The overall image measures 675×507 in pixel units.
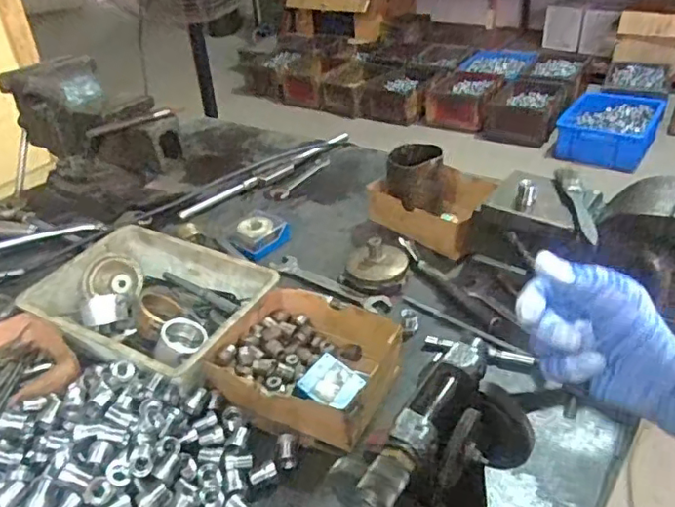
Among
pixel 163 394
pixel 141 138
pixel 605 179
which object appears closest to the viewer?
pixel 163 394

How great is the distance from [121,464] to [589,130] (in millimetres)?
2288

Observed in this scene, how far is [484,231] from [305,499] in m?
0.361

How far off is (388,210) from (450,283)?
147 mm

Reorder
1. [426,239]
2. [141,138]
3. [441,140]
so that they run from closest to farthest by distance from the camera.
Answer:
[426,239], [141,138], [441,140]

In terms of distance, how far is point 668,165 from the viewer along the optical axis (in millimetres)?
2384

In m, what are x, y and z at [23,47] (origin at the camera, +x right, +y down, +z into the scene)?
(-1.104, -0.725, 1.954)

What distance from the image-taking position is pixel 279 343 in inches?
23.63

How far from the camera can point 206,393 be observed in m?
0.550

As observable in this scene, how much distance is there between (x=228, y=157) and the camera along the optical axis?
1.117 meters

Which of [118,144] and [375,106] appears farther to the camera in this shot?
[375,106]

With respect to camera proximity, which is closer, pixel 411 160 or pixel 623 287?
pixel 623 287

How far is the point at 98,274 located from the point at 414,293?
38.2 centimetres

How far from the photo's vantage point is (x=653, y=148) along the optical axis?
238.5 centimetres

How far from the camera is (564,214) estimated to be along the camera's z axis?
61.3cm

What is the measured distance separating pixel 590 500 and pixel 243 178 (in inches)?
26.54

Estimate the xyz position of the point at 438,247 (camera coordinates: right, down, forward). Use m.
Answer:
(0.131, -0.008, 0.758)

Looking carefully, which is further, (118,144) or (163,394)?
(118,144)

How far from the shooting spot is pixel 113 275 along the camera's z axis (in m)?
0.693

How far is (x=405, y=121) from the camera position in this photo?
2.732 m

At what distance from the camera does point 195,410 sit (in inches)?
21.20

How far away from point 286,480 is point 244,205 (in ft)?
1.591

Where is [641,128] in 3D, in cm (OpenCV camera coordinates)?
(119.2, -49.3, 230.8)
